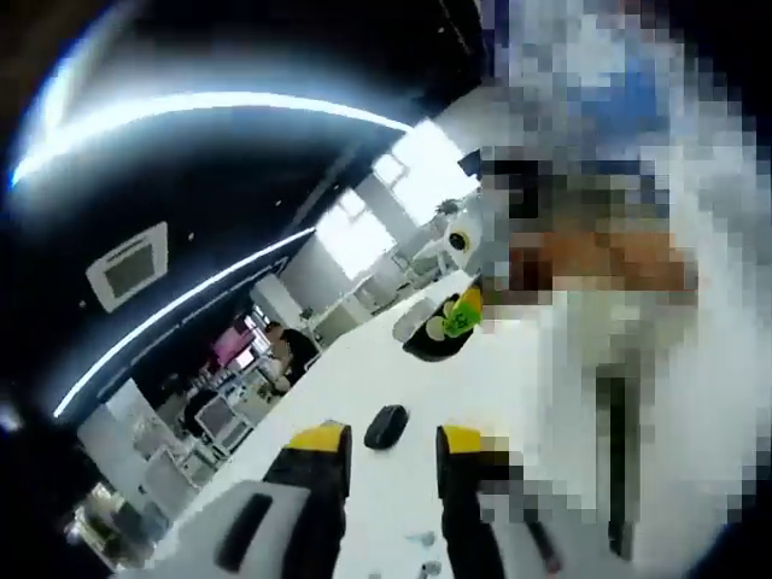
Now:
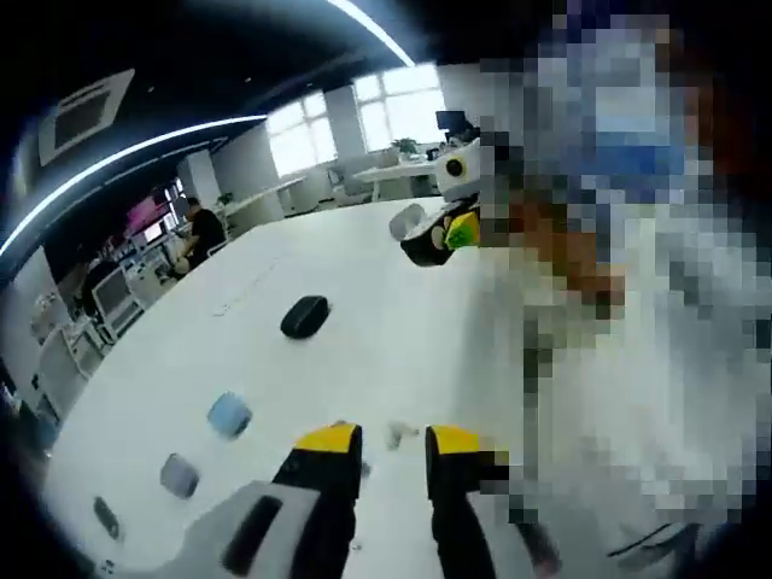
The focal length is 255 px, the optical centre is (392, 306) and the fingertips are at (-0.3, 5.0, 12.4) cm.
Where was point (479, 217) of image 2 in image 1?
[483, 288]
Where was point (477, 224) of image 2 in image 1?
[479, 299]
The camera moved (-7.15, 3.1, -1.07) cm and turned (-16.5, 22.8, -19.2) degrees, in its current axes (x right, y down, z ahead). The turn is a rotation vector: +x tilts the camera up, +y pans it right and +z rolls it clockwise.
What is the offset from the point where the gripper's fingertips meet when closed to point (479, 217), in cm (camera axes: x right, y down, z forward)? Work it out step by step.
Match in image 1: (483, 288)
Lens distortion: small
With the camera's turn undone = (483, 288) rotated by (16.5, -22.8, 19.2) degrees = (394, 229)
Parallax in x = 394 - 479 = -85 px
Pixels from centre = 394 - 392 = 2 px
Depth = (focal length · move right - pixels from centre · move ahead) / parallax = (255 · (-7.15) - 2 · (-1.07)) / (-85) = (-1823.25 - (-2.14)) / (-85) = -1821.11 / (-85) = 21.4 cm
Right of the camera ≈ 8.0 cm
Down from the camera ≈ -8.1 cm
Offset = (right, down, depth) - fingertips = (8.0, -8.1, 21.4) - (-0.3, 5.0, 12.4) = (8.3, -13.1, 9.0) cm
Between the fingers? no
